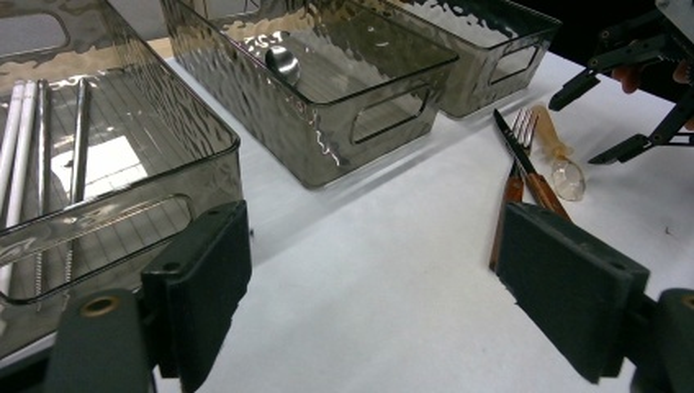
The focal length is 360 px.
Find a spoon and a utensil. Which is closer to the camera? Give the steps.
Spoon: at (280, 59), depth ≈ 36.3 cm
Utensil: at (567, 174), depth ≈ 31.2 cm
Compare the depths: 31.2 < 36.3
Closer to the camera: utensil
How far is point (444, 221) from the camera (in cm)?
26.7
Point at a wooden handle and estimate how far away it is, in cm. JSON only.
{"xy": [542, 194], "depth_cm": 28.6}
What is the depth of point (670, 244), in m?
0.276
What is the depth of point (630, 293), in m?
0.064
